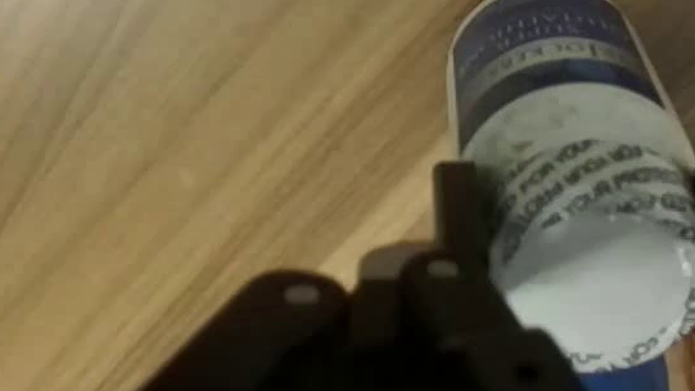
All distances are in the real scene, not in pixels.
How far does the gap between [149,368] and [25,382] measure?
0.126 feet

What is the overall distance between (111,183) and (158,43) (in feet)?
0.147

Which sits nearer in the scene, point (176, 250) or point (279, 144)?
point (279, 144)

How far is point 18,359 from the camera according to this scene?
29.4 centimetres

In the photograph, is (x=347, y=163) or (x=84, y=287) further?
(x=84, y=287)

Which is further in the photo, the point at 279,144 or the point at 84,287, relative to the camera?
the point at 84,287

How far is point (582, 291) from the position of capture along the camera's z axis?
0.514 feet

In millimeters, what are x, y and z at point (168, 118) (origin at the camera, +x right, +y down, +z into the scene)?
(-45, -20, 243)

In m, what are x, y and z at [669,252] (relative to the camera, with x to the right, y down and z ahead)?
(0.052, 0.009, 0.151)

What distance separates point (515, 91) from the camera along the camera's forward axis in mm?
174

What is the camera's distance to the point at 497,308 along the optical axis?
117 millimetres

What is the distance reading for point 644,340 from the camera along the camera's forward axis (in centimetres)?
16.2

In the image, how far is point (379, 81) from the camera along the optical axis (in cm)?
23.3

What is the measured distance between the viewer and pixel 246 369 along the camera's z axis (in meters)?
0.106

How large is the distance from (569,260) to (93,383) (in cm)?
18.8

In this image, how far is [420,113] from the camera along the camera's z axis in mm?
237

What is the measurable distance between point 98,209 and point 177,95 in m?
0.043

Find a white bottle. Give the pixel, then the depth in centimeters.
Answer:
(554,70), 17.4 centimeters
